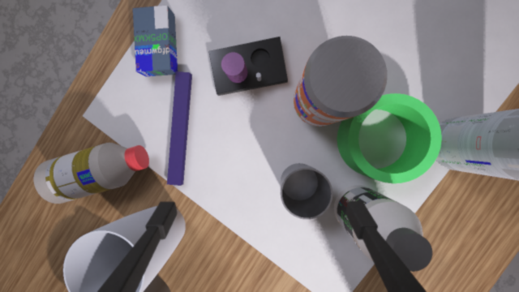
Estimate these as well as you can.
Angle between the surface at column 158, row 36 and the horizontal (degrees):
0 deg
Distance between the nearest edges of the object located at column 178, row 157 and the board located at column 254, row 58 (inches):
1.2 inches
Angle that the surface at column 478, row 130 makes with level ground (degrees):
90 deg
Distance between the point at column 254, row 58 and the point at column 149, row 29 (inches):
5.3 inches
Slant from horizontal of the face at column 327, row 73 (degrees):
0 deg
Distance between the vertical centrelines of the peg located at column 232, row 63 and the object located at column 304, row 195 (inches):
6.4 inches
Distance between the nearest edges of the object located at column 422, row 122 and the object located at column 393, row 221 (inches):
0.5 inches
